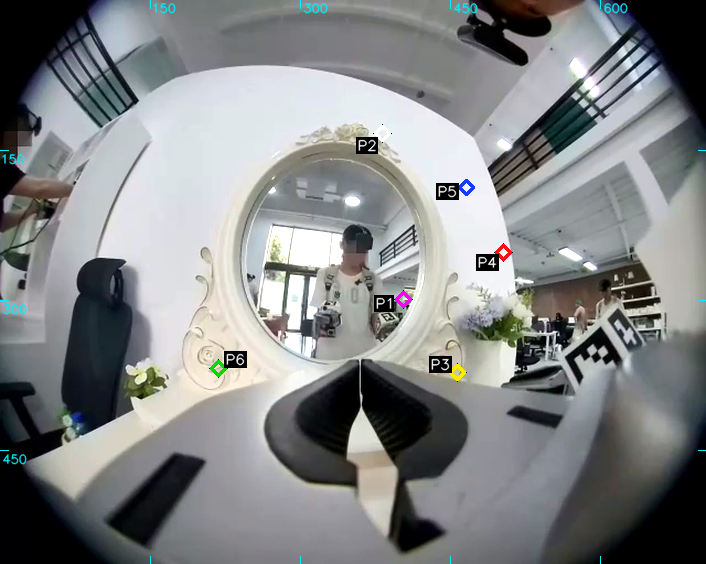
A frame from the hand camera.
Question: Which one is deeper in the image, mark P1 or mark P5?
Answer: Probably mark P5.

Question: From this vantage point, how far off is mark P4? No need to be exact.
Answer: Mark P4 sits about 506 mm away.

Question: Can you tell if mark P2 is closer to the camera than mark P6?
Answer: no

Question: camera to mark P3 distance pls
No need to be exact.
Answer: Maybe 353 mm.

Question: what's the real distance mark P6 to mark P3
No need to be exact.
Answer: Around 544 mm.

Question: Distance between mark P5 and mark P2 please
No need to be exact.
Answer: 358 mm

